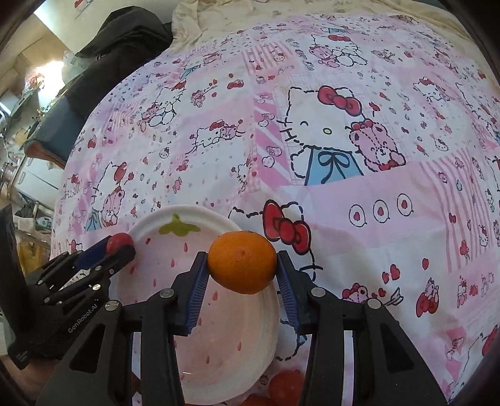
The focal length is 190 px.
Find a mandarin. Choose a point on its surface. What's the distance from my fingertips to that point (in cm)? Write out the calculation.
Where the fingertips would meet: pixel (243, 260), depth ≈ 12.9 cm
Mandarin: pixel (242, 258), depth ≈ 9.6 cm
Forward = object depth - fingertip depth = 9.6 - 12.9 = -3.3 cm
Right of the fingertips ≈ -0.1 cm
Down from the fingertips ≈ -1.1 cm
Straight-line distance = √(forward² + right² + down²) = √((-3.3)² + (-0.1)² + (-1.1)²) = 3.5 cm
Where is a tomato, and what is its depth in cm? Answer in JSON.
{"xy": [120, 239], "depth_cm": 16.9}
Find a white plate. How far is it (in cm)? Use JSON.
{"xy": [226, 353], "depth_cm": 13.4}
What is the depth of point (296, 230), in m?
0.140
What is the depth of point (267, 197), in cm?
15.5
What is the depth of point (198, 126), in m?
0.243
